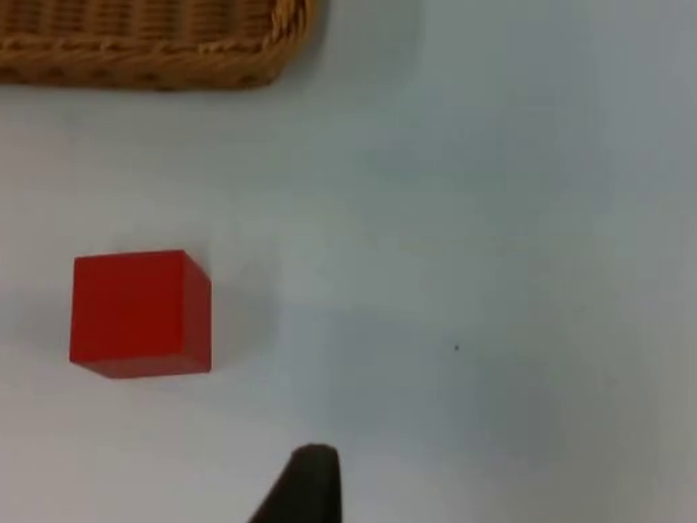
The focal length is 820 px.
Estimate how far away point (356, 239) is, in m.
0.42
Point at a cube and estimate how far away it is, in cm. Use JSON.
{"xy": [142, 313], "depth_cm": 36.0}
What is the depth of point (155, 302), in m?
0.36
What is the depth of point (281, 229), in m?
0.42
